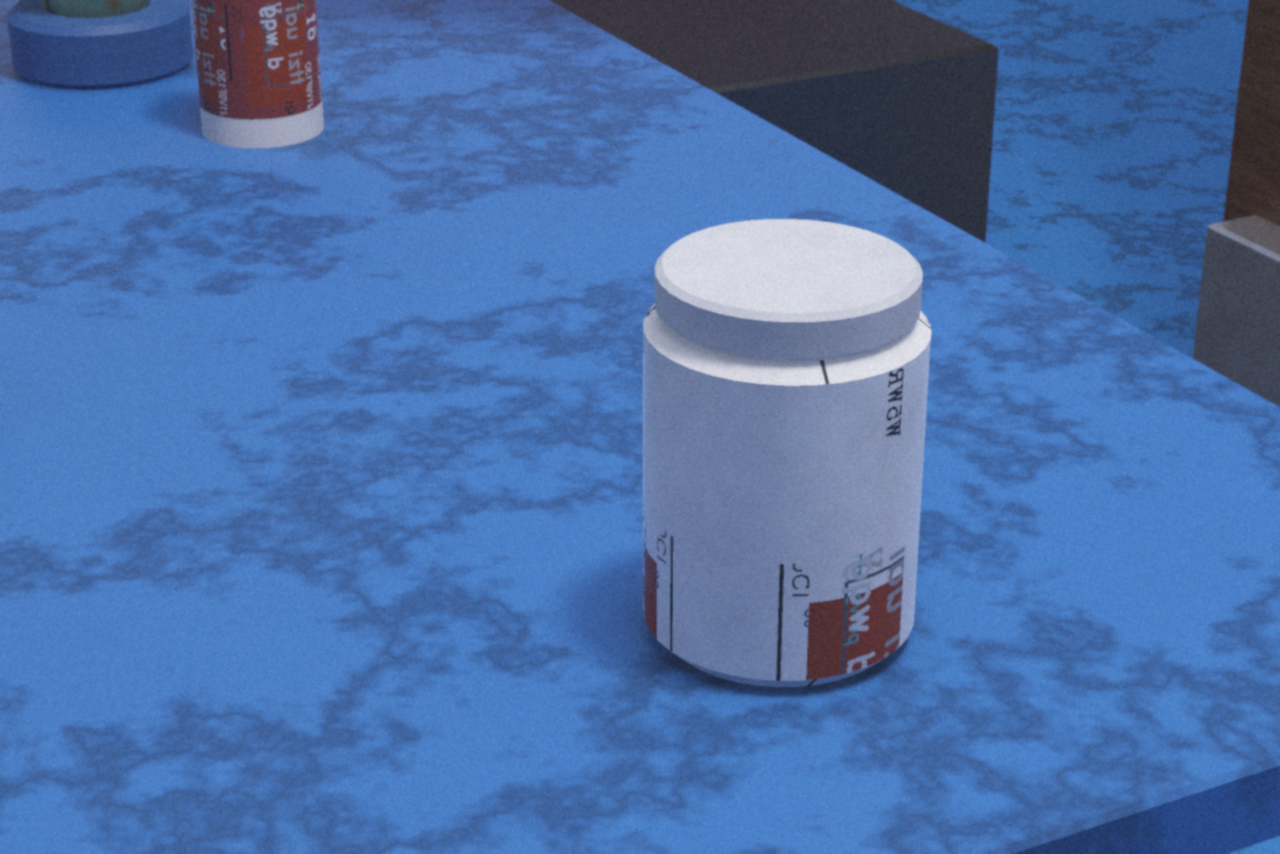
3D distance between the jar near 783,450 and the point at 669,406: 3.8 cm.
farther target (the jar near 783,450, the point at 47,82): The point at 47,82.
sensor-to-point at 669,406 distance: 68.1 cm.
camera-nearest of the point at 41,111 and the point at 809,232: The point at 809,232.
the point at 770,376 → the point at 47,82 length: 71.6 cm.
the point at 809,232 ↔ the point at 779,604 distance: 11.5 cm.
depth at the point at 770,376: 65.9 cm.
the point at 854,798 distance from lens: 65.5 cm.
